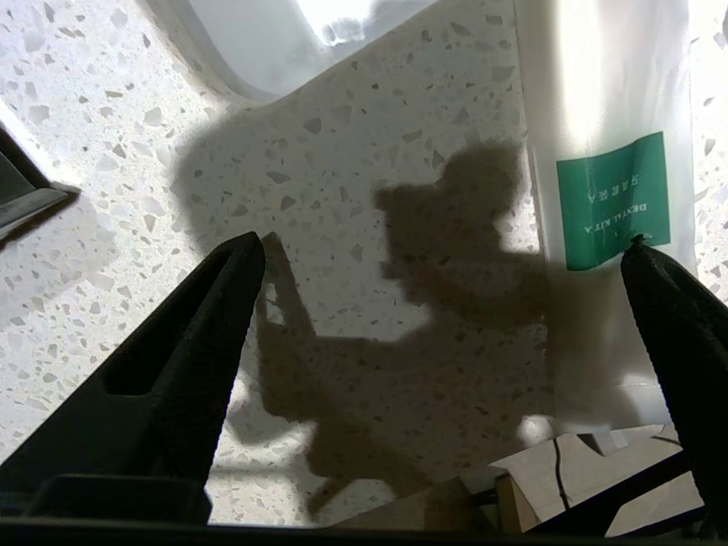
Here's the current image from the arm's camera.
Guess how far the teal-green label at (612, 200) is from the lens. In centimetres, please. 11.7 centimetres
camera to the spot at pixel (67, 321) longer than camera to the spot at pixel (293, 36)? yes
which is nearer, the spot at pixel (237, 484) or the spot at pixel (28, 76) the spot at pixel (28, 76)
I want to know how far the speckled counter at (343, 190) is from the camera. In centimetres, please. 13.1 centimetres
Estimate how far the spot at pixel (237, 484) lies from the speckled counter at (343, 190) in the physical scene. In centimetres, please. 11.2 centimetres
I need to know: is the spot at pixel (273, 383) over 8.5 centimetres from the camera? yes
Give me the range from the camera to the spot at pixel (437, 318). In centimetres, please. 14.2 centimetres
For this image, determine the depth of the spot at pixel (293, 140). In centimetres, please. 12.8 centimetres
